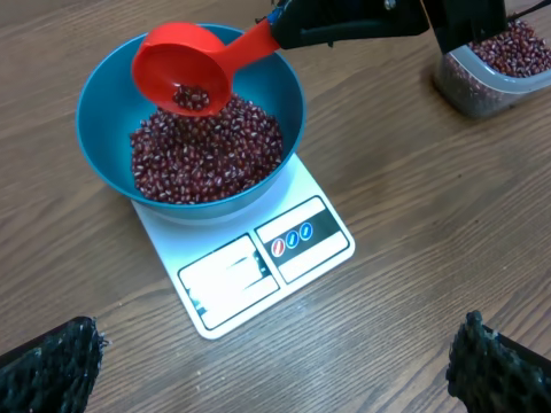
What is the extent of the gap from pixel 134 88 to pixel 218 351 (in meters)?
0.23

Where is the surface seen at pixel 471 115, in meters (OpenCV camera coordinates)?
(0.214, -0.100, 0.401)

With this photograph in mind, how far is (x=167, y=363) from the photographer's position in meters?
0.30

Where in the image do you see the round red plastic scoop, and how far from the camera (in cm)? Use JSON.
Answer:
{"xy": [184, 70], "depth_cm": 24.1}

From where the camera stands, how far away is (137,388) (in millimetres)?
289

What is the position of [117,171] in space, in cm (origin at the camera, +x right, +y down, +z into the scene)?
(-12.4, -2.8, 29.6)

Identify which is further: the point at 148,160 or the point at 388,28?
the point at 148,160

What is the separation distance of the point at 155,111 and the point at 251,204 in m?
0.12

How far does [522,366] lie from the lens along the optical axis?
71 millimetres

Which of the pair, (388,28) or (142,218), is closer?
(388,28)

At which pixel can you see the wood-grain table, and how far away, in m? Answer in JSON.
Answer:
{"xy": [465, 230], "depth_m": 0.354}

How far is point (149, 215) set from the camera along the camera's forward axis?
0.33 metres

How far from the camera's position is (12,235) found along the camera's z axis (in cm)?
33.7

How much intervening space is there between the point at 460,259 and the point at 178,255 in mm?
255

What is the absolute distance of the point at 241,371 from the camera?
297mm

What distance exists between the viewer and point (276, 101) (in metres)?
0.33

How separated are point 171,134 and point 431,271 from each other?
26.1 centimetres

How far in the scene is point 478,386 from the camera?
0.09 meters

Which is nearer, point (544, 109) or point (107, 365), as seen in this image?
point (107, 365)
